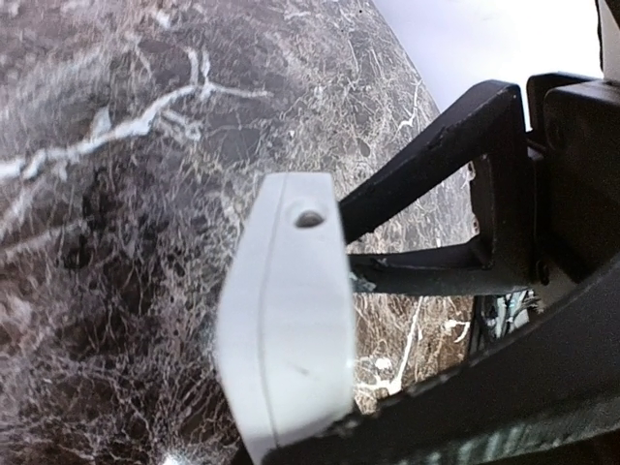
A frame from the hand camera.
What's the length of the vector from the surface at 47,111 to the surface at 32,198 (mm)? Answer: around 34 millimeters
Depth reading at the surface at 132,151 (mm)? Answer: around 117 millimeters
Is the surface at 363,164 in excess of 490 millimeters from the lens? Reply YES or NO. Answer: NO
Could you estimate how far the surface at 32,198 is from the camera (mm)? Answer: around 86 millimeters
Pick the farther one: the surface at 47,111 or the surface at 483,50. Answer: the surface at 483,50
Which is more close to camera, the surface at 342,55 or the surface at 204,434? Answer: the surface at 204,434
What is the Euclidean distance between the surface at 204,434 and the surface at 132,151 (mm)? Answer: around 104 millimeters
